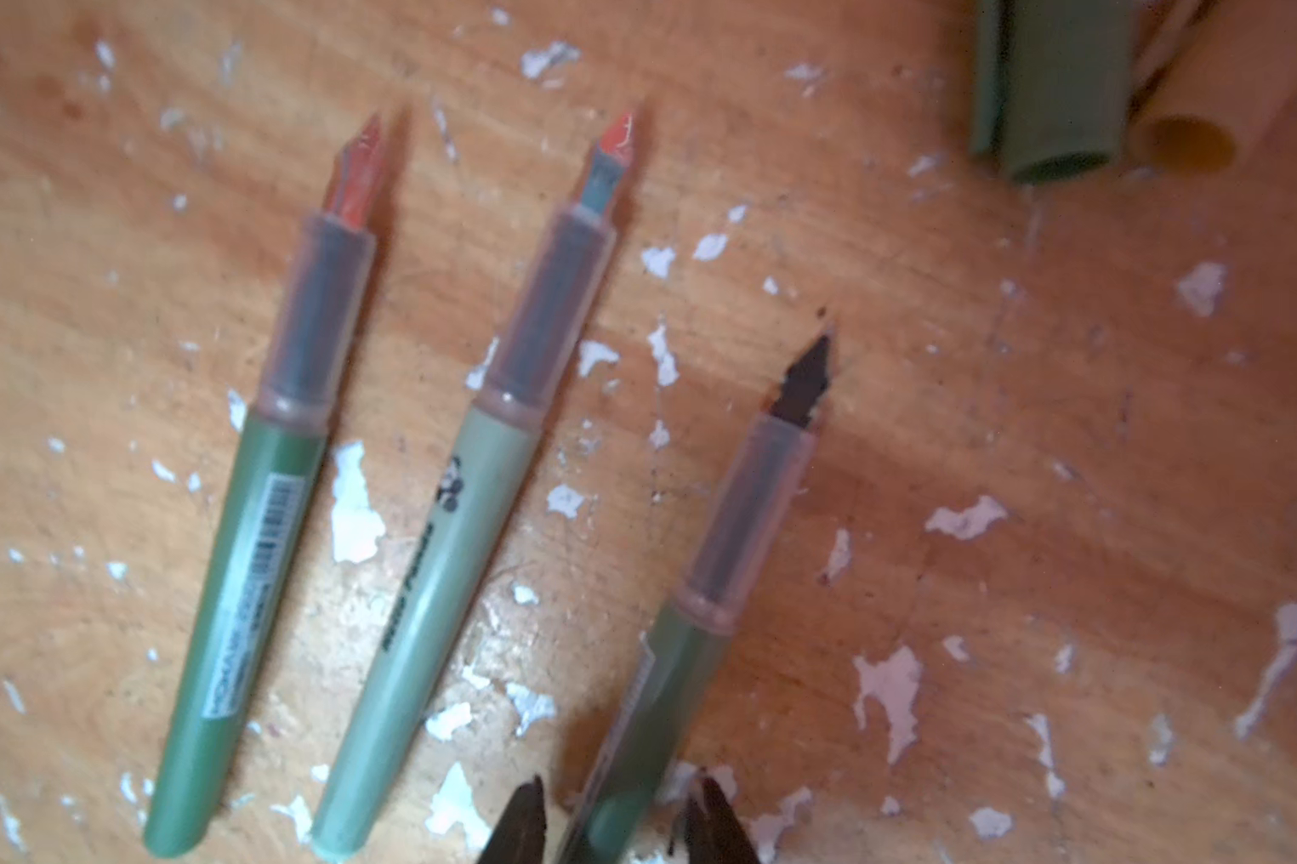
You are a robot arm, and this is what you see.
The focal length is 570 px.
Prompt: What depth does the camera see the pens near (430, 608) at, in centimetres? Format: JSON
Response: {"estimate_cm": 9.6}

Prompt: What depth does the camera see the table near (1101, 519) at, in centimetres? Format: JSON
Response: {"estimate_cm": 9.0}

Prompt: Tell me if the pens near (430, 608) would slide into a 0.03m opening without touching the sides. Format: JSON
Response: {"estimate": true}

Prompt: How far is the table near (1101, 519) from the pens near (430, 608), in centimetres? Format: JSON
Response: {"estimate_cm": 10.9}

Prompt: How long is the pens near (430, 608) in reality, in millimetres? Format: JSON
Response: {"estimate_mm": 131}

